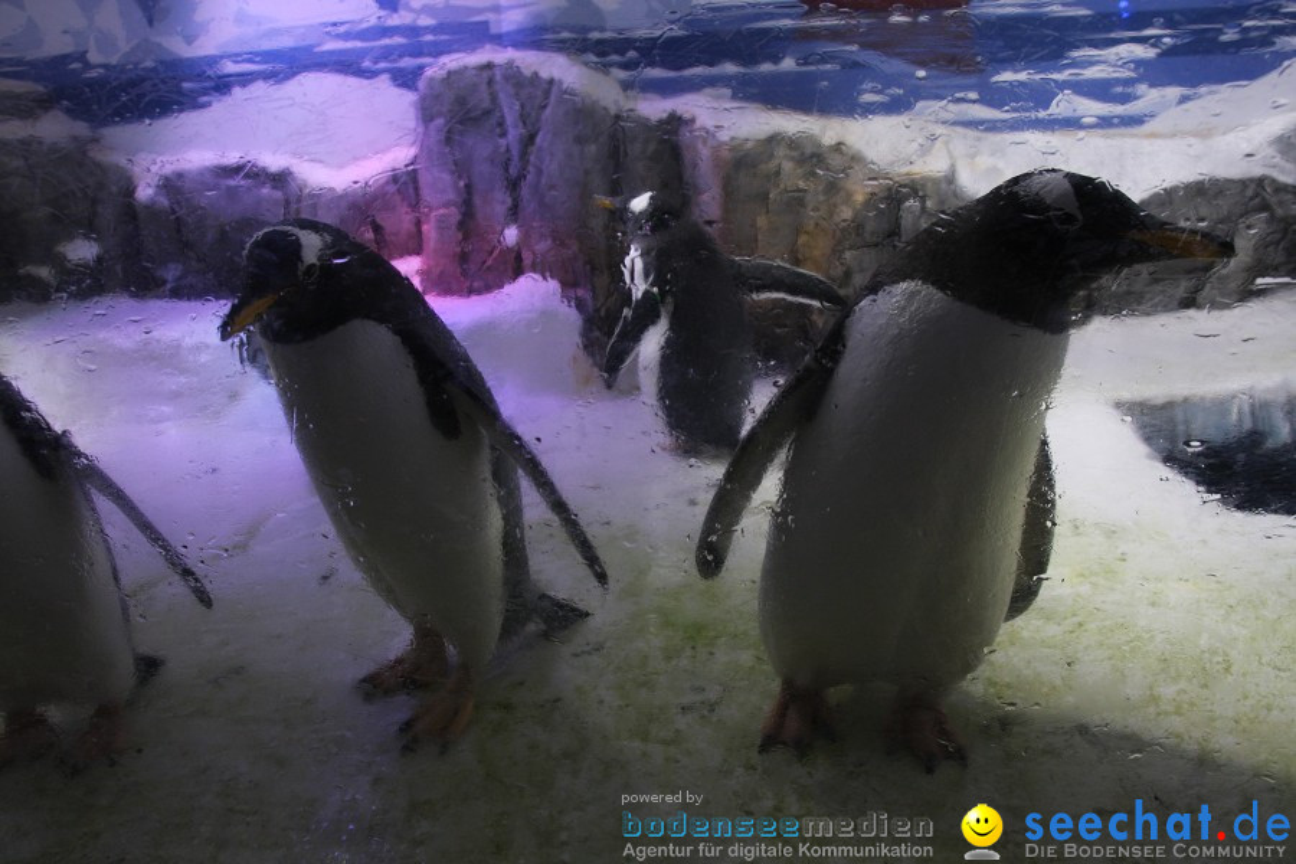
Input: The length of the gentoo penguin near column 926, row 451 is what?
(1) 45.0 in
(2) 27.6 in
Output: (2) 27.6 in
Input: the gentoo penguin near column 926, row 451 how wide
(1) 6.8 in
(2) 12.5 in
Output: (2) 12.5 in
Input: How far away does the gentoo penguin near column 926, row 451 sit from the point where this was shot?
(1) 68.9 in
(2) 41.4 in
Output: (2) 41.4 in
